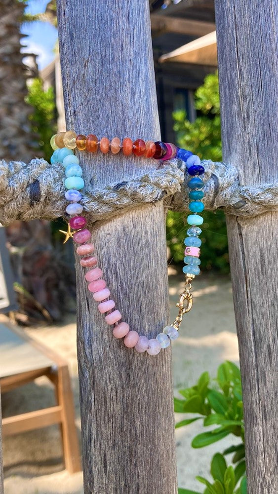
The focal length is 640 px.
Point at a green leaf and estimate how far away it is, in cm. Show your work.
Location: (220, 420)
Opposite edges: (205, 419), (242, 423)
Apparent size = √((242 − 205)² + (423 − 419)²) = 37 px
Physical size ≈ 5.0 cm
Depth = focal length × physical size ÷ apparent size = 640 × 5.0 ÷ 37 = 86.5 cm
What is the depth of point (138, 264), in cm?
63.9
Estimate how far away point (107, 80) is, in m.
0.627
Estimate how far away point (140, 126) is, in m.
0.638
